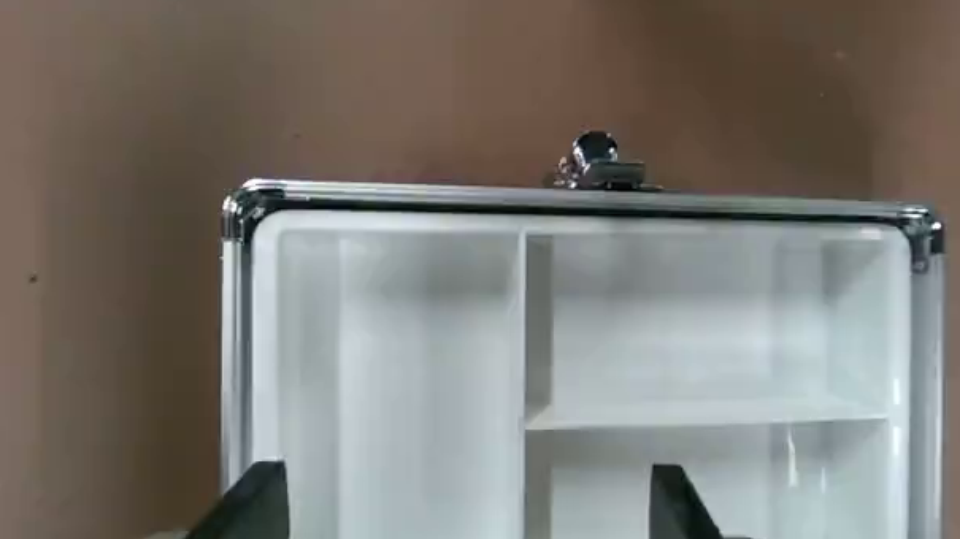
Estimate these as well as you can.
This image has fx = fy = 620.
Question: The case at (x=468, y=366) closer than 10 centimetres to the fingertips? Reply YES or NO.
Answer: YES.

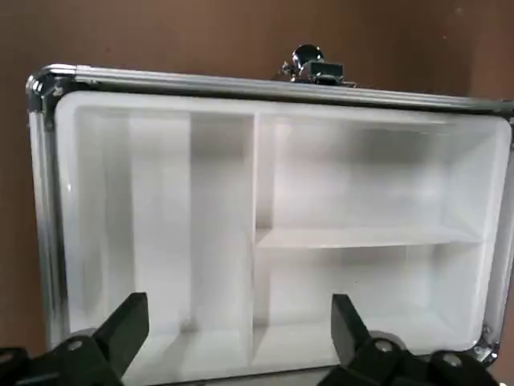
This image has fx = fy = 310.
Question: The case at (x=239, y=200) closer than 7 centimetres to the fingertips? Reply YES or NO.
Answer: YES.

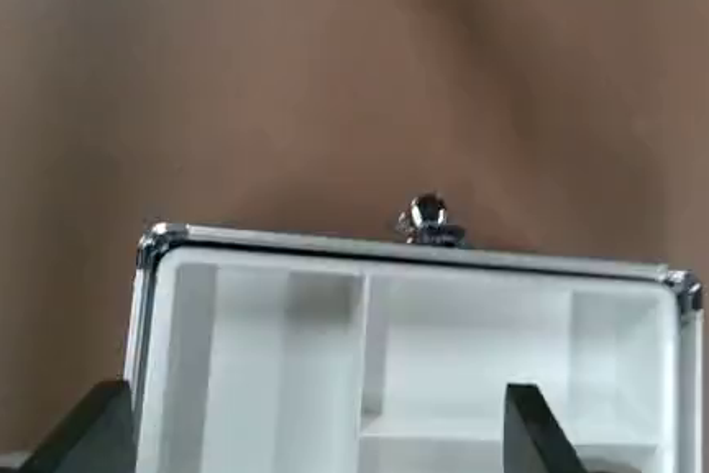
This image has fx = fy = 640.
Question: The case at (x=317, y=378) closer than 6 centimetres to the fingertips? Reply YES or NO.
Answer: NO.

